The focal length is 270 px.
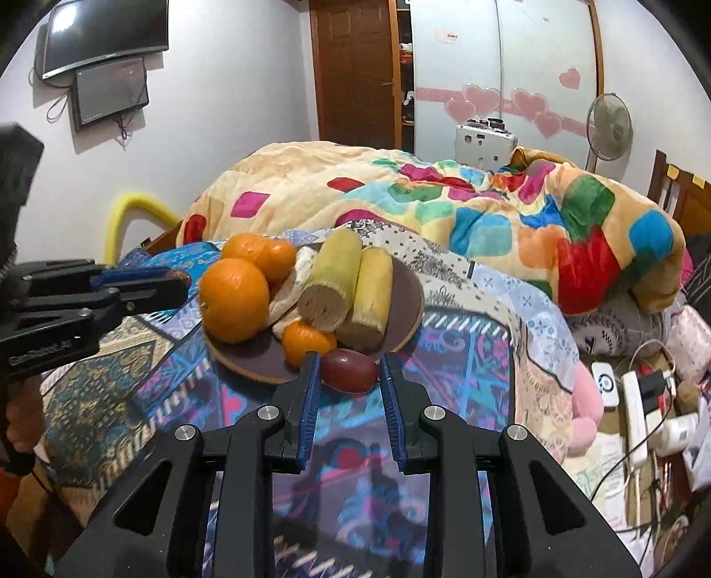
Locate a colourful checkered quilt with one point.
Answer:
(489, 209)

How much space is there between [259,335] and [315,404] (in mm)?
139

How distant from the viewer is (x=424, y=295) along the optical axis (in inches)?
9.77

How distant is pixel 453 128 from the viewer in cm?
156.7

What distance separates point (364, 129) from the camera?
231.7 centimetres

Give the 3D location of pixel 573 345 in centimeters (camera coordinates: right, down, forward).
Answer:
(38.3, 8.6, 34.3)

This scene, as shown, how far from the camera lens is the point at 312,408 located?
8.6cm

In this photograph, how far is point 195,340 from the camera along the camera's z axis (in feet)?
0.740

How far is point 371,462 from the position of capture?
13.8cm

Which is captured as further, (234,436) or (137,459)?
(137,459)

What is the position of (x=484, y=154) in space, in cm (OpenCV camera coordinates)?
(79.3, -81.2, 129.8)

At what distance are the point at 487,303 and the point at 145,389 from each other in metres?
0.319

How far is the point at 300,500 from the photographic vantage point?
4.74 inches

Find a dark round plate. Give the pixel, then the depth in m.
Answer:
(407, 294), 0.234 m

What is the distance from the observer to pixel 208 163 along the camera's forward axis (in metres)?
1.415

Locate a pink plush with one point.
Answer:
(587,400)

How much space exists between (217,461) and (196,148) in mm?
1762

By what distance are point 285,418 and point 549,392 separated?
398mm

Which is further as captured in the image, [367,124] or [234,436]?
[367,124]

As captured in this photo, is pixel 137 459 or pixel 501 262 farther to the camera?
pixel 501 262
